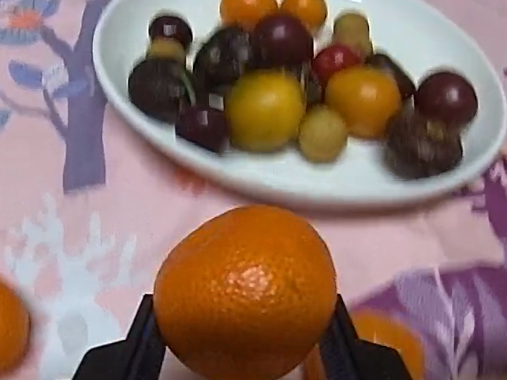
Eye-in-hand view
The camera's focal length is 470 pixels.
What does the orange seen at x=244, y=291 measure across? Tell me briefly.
The orange seen at x=244, y=291: about 0.044 m.
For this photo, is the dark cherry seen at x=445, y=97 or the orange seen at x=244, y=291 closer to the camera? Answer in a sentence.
The orange is nearer the lens.
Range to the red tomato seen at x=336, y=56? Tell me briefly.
0.257 m.
